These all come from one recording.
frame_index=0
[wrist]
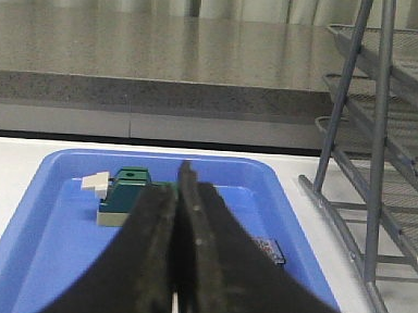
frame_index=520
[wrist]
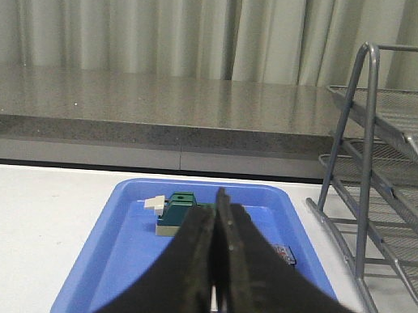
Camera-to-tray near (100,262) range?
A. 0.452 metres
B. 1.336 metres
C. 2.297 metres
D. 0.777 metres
A
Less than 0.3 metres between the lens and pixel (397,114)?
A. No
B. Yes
A
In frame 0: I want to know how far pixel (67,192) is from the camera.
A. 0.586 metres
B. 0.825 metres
A
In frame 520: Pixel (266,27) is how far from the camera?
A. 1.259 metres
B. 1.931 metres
A
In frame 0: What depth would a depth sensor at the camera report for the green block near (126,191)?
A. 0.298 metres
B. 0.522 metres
B
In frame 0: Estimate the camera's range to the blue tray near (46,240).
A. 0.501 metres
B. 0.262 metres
A
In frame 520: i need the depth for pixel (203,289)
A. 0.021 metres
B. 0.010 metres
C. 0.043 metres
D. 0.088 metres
D
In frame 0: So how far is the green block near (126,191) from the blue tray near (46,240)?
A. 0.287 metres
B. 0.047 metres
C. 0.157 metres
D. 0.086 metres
D
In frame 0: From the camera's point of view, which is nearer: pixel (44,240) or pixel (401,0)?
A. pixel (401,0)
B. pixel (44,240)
B
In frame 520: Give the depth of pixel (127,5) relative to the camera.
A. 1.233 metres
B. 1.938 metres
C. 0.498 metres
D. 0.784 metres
A
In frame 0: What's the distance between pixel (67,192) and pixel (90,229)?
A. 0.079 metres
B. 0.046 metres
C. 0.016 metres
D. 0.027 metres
A
